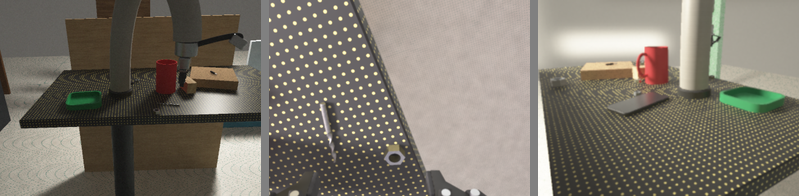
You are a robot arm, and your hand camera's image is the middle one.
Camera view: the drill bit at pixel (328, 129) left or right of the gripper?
Left, no doubt.
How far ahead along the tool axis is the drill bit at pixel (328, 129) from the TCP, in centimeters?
The drill bit at pixel (328, 129) is 10 cm ahead.
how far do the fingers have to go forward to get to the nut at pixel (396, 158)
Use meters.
Still 0.10 m.
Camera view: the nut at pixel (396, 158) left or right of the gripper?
The nut at pixel (396, 158)? right.
